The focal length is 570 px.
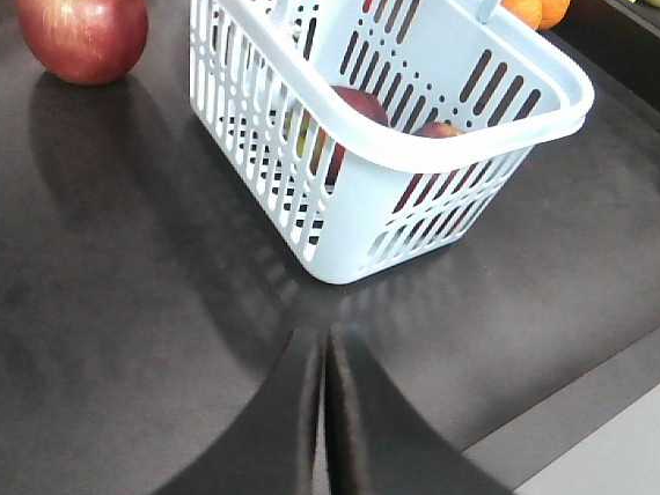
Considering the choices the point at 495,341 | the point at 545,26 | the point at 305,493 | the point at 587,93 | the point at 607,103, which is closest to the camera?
the point at 305,493

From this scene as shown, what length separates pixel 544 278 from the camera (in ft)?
1.514

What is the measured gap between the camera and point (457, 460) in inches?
2.84

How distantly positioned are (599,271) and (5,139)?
472 millimetres

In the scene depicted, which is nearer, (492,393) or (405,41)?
(492,393)

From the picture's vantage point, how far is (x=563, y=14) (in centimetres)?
74.4

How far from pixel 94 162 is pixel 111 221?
59 millimetres

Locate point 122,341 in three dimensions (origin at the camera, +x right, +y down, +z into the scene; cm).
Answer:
(-11.9, 5.4, 33.0)

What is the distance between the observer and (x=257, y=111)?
36.8 centimetres

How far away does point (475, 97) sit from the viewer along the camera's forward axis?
426mm

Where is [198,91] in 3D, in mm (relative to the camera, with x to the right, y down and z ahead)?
(-101, -119, 435)

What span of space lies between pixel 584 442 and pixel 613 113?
45.7cm

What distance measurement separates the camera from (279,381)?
9.2 cm

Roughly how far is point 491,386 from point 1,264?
1.025ft

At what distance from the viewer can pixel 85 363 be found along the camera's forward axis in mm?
317

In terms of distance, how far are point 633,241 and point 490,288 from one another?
0.585 ft

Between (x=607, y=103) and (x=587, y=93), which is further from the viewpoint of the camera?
(x=607, y=103)

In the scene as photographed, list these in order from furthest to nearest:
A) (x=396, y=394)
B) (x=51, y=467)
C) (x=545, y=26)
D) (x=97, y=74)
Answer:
1. (x=545, y=26)
2. (x=97, y=74)
3. (x=51, y=467)
4. (x=396, y=394)

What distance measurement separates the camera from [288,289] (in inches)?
15.20

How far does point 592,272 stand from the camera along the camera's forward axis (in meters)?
0.480

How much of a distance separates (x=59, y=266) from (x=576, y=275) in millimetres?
385

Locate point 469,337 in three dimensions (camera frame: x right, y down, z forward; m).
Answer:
(0.096, 0.062, 0.401)

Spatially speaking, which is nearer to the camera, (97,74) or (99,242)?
(99,242)
